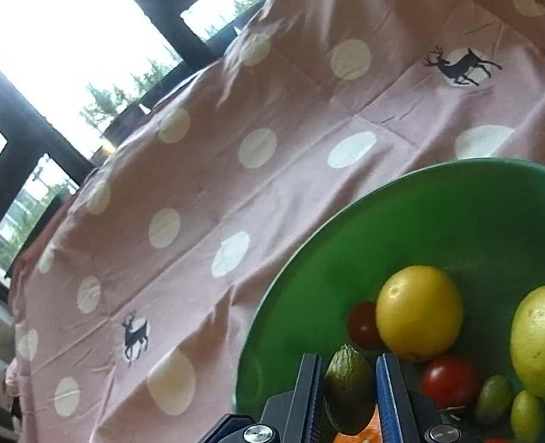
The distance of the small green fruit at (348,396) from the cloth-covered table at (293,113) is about 50.9 cm.
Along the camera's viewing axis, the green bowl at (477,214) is 19.0 cm out.
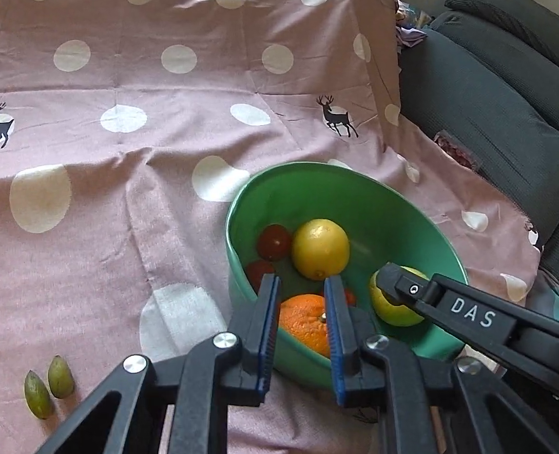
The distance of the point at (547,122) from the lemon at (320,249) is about 83.8 cm.
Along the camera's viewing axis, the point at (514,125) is 54.1 cm out.
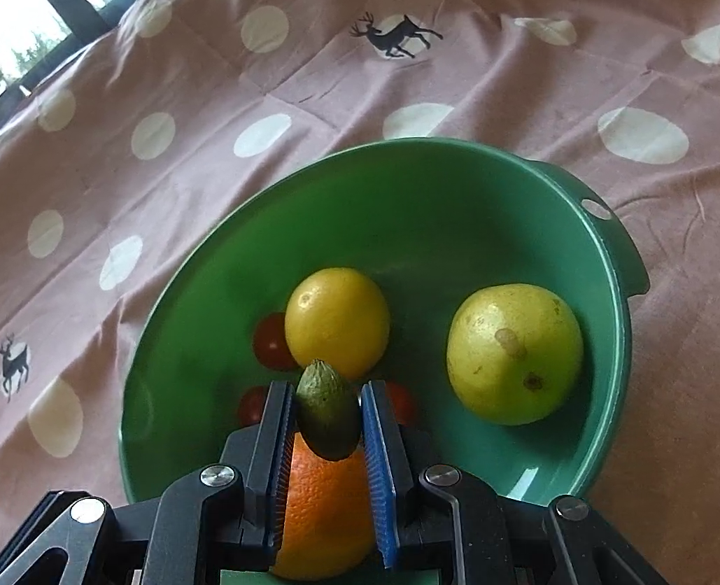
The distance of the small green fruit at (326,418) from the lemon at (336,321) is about 8.0 cm.
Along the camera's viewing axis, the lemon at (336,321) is 19.2 cm out.
